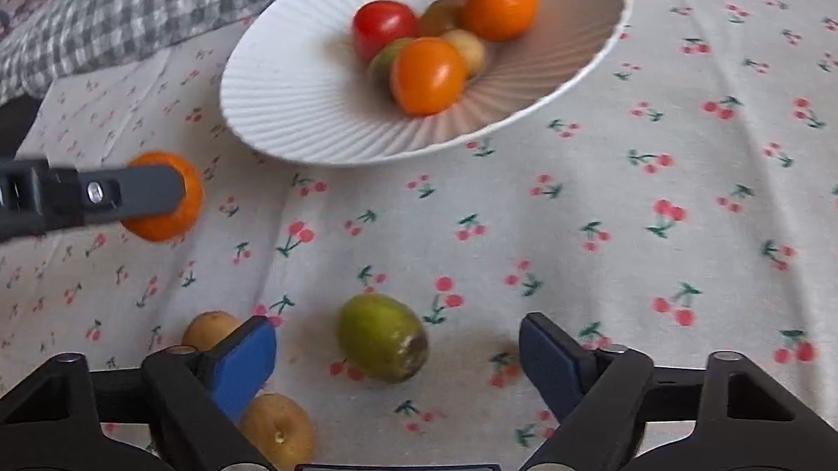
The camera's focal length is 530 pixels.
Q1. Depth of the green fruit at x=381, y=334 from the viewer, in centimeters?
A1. 16

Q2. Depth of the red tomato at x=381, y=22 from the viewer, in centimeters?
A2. 27

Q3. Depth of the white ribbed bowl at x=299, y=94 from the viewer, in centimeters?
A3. 27

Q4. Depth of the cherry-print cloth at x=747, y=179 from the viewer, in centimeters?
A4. 17

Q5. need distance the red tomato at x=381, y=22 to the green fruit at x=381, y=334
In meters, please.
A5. 0.17

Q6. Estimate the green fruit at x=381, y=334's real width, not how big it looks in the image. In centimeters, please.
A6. 3

